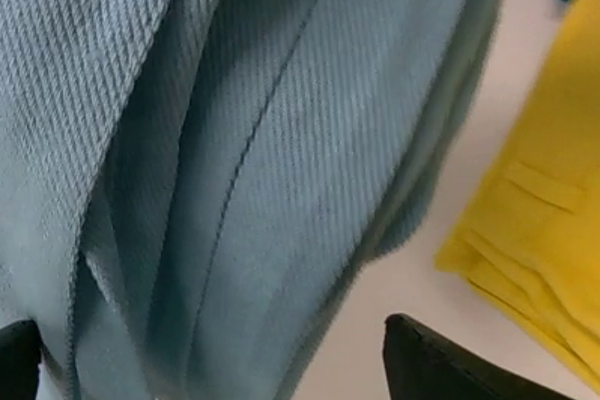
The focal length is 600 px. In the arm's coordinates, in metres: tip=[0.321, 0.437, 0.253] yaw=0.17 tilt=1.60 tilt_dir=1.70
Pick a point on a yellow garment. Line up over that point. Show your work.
Yellow garment: at (582, 233)
Going straight down, the gripper lands at: (212, 329)
Gap right in the picture ≈ 0.046 m
Gap up in the picture ≈ 0.104 m
Picture right, in the arm's axes = (cos(yaw), sin(yaw)) = (cos(0.17), sin(0.17)) = (0.986, 0.169)
Picture up, in the arm's axes = (-sin(yaw), cos(yaw)) = (-0.169, 0.986)
Move = gap right · picture right + gap up · picture up = 0.046 · (0.986, 0.169) + 0.104 · (-0.169, 0.986) = (0.028, 0.110) m
Goal = tip + move = (0.321, 0.437) + (0.028, 0.110) = (0.349, 0.547) m
Length of the move = √(0.028² + 0.110²) = 0.114 m
Lined up before moving (within 0.02 m)? 0.114 ≥ 0.02, so no
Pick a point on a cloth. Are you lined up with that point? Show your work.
Cloth: at (227, 169)
Going straight down, the gripper lands at: (212, 329)
Gap right in the picture ≈ 0.045 m
Gap up in the picture ≈ -0.005 m (as if seen from straight overhead; perspective puts the point's pixel above the landing spot)
Picture right, in the arm's axes = (cos(yaw), sin(yaw)) = (cos(0.17), sin(0.17)) = (0.986, 0.169)
Picture up, in the arm's axes = (-sin(yaw), cos(yaw)) = (-0.169, 0.986)
Move = gap right · picture right + gap up · picture up = 0.045 · (0.986, 0.169) + (-0.005) · (-0.169, 0.986) = (0.045, 0.003) m
Goal = tip + move = (0.321, 0.437) + (0.045, 0.003) = (0.366, 0.440) m
Length of the move = √(0.045² + 0.003²) = 0.045 m
Lined up (within 0.02 m)? 0.045 ≥ 0.02, so no
